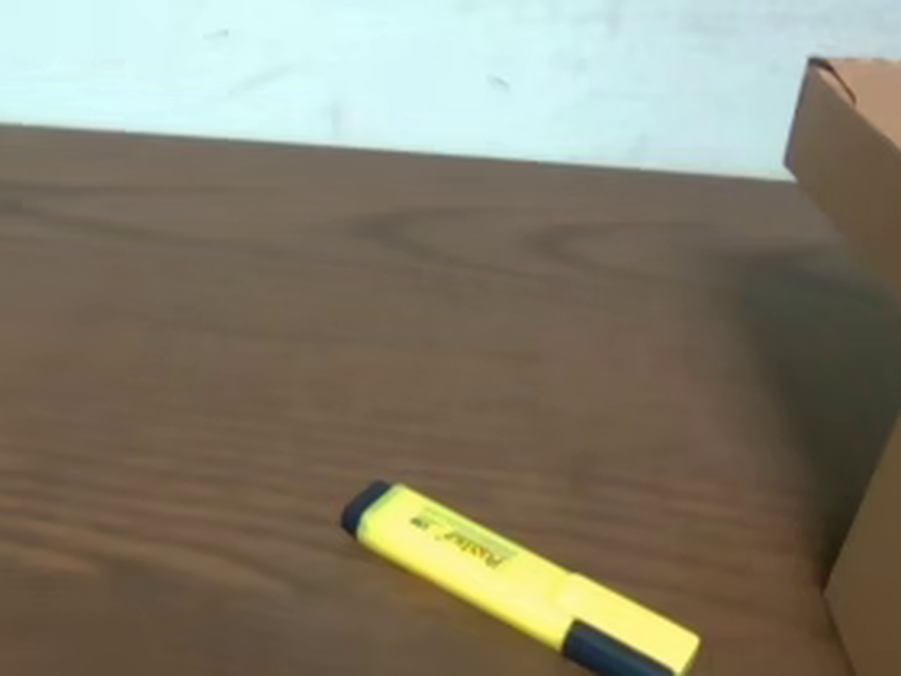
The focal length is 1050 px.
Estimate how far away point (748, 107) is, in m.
0.575
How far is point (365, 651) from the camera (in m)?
0.312
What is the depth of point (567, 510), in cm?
36.5
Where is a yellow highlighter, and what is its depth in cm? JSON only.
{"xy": [606, 629], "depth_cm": 30.2}
